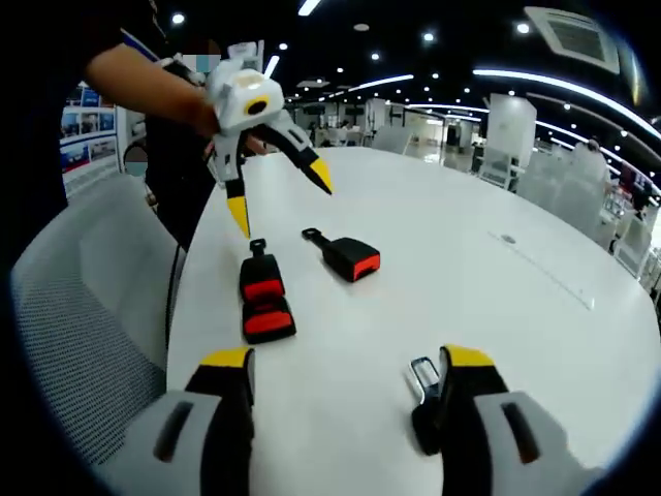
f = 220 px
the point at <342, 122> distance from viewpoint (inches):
212.2
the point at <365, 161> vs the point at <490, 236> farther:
point at <365, 161>
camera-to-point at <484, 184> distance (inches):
32.1
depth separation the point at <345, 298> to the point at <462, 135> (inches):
170.8
